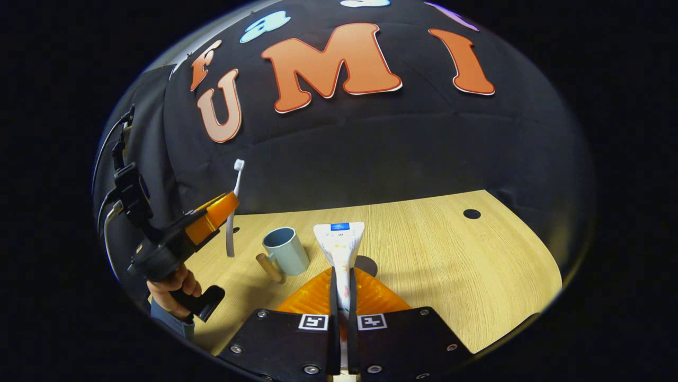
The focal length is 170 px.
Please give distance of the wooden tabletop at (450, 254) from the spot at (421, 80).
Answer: Approx. 45.2 cm.
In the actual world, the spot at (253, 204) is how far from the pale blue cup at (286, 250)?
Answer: Approx. 44.5 cm.
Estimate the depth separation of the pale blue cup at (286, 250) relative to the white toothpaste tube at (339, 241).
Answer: Approx. 12.8 cm.
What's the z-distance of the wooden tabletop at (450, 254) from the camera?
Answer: Approx. 25.4 cm.
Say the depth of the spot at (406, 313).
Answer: Approx. 6.2 cm.
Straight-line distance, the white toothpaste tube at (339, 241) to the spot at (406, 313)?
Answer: Approx. 9.3 cm.
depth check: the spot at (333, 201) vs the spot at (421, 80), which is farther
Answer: The spot at (333, 201).
